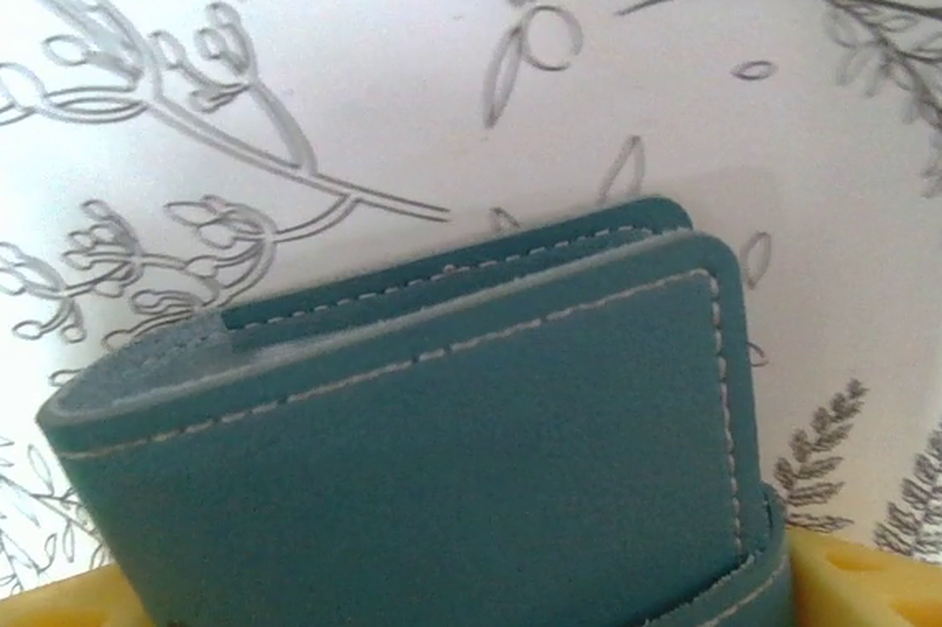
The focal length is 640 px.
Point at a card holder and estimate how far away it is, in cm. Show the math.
Pixel: (443, 487)
Endpoints: (121, 563), (755, 452)
Size in pixels = sqrt((755 - 121)^2 + (563 - 452)^2) = 644 px
Real size: about 6.5 cm
Depth = focal length * real size / size in pixels = 640 * 6.5 / 644 = 6.5 cm
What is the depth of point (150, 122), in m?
0.075
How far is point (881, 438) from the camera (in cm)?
8.8
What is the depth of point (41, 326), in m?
0.083
